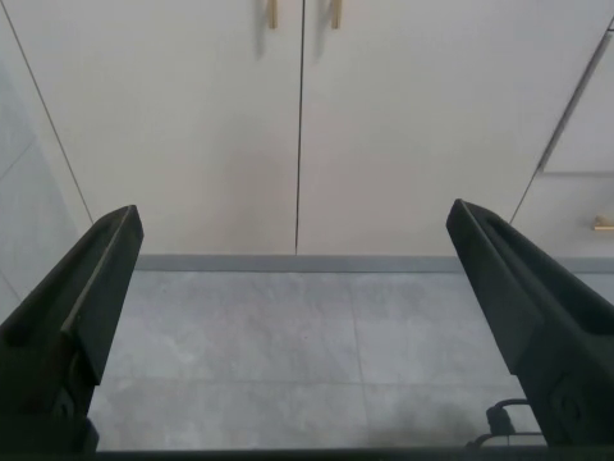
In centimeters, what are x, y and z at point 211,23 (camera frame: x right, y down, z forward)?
(-12.8, -27.6, 54.8)

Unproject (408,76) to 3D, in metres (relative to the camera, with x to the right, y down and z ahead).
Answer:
(0.145, -0.222, 0.619)

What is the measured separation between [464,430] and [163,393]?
1.804 ft

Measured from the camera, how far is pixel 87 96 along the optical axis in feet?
1.988

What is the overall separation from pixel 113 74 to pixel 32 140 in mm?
187

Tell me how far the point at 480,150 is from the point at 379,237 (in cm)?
24.9

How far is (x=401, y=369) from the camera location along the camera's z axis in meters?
0.827

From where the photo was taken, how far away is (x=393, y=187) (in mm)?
768

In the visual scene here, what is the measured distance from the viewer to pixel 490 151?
2.365ft

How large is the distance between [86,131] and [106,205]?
0.163 m

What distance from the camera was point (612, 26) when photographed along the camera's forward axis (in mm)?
592

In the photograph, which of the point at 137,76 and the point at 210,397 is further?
the point at 210,397

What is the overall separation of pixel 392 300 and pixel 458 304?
5.67 inches

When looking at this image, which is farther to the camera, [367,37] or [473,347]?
[473,347]

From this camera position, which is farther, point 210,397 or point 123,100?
point 210,397

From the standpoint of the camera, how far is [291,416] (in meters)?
0.745

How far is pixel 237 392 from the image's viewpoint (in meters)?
0.774

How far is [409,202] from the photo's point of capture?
79.6 centimetres

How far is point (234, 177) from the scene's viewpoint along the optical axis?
0.732 meters

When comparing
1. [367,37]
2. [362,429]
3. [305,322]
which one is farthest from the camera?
[305,322]

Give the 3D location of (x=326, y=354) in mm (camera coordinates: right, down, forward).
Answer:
(38, 248, 845)

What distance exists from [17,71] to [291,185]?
0.459m

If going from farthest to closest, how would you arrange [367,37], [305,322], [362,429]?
[305,322] → [362,429] → [367,37]
